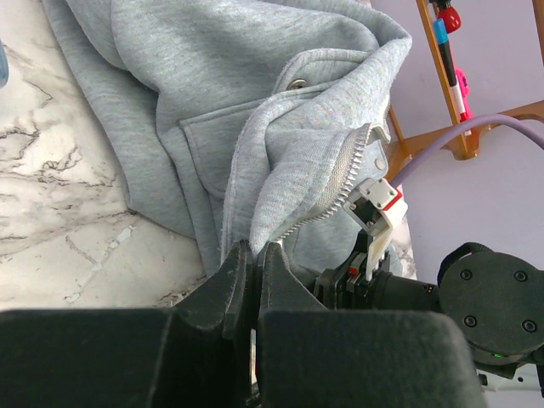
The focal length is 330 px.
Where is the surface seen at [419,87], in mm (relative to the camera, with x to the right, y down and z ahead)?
(331, -275, 757)

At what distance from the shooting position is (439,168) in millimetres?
755

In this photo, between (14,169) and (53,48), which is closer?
(14,169)

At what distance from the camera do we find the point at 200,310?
7.5 centimetres

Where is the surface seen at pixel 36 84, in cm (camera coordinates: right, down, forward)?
(-15.8, -8.2, 21.8)

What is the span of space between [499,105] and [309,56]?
67.7cm

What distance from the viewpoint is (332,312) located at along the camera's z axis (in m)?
0.035

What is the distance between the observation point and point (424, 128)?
75.2cm

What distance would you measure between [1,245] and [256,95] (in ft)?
0.595

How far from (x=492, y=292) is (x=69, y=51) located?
310 mm

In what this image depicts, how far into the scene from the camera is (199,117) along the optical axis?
22.6 cm

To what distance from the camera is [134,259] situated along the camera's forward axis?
0.252 m

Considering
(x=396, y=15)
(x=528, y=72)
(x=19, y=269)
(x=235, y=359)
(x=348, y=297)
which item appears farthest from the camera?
(x=396, y=15)

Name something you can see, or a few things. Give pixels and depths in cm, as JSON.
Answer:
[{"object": "jacket", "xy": [280, 161], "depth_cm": 15.1}]

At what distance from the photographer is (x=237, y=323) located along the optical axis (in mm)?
72

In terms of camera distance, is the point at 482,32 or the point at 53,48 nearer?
the point at 53,48

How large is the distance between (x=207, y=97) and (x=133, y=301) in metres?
0.157

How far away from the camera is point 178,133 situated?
23.2cm
